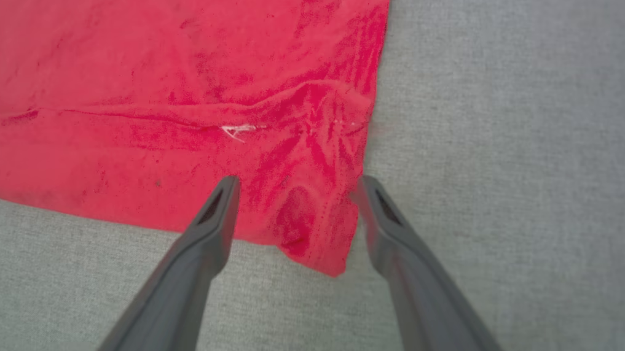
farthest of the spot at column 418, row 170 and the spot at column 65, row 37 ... spot at column 65, row 37
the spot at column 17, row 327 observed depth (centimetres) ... 17
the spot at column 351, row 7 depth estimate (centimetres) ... 19
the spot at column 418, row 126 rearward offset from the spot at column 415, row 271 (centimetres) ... 10
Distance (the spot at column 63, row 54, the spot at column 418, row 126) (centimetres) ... 25
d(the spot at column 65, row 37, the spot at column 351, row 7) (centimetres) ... 21
